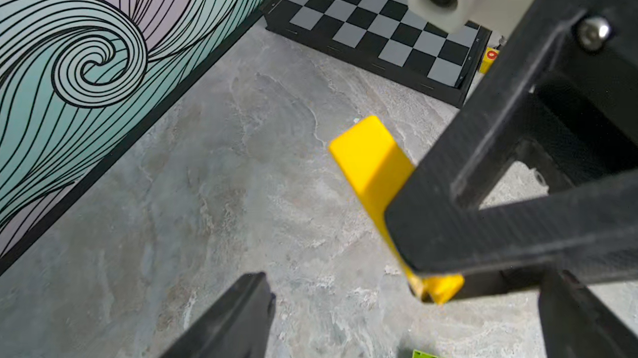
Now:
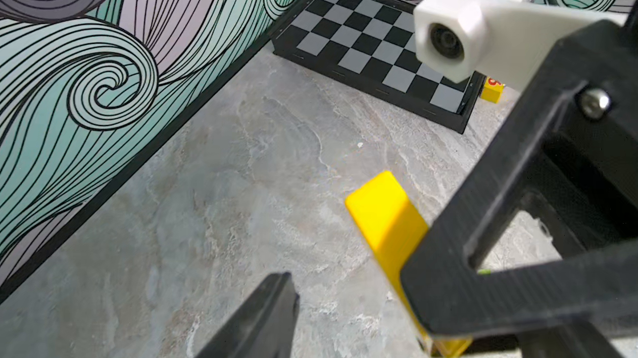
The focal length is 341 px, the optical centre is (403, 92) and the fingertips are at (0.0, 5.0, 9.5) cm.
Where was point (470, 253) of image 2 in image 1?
[458, 192]
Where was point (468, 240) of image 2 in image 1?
[455, 178]
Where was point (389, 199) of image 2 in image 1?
[376, 144]
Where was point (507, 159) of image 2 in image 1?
[498, 95]
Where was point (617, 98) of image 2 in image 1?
[618, 26]
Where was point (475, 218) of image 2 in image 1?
[463, 156]
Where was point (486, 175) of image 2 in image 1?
[475, 112]
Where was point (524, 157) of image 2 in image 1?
[516, 93]
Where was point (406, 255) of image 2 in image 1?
[390, 196]
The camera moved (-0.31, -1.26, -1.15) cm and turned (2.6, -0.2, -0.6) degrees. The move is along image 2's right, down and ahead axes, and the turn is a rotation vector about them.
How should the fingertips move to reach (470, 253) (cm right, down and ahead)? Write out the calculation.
Match in image 1: (458, 192)
Lens distortion: small, but non-square pixels can throw off triangulation
Estimated depth ≈ 7.9 cm
Right of the camera ≈ 1.6 cm
Down from the camera ≈ 3.5 cm
Offset = (right, down, depth) - fingertips = (1.6, 3.5, 7.9) - (0.0, 5.0, 9.5) = (1.6, -1.5, -1.6) cm
Between the fingers? no
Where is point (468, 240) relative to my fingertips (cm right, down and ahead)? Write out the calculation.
Match in image 1: (455, 178)
Lens distortion: small, but non-square pixels can throw off triangulation
Estimated depth ≈ 8.0 cm
Right of the camera ≈ 1.5 cm
Down from the camera ≈ 3.2 cm
Offset = (right, down, depth) - fingertips = (1.5, 3.2, 8.0) - (0.0, 5.0, 9.5) = (1.5, -1.8, -1.5) cm
Between the fingers? no
